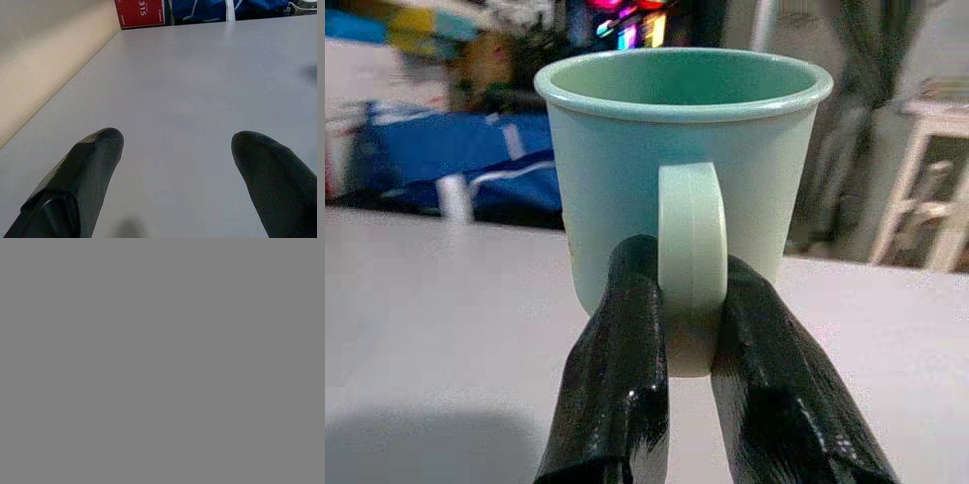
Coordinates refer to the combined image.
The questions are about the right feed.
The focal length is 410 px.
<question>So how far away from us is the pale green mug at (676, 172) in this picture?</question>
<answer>91 millimetres</answer>
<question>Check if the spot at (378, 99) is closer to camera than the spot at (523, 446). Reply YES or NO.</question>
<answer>NO</answer>
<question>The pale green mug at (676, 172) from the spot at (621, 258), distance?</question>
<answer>23 millimetres</answer>
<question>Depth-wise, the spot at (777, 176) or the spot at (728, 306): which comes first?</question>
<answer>the spot at (728, 306)</answer>
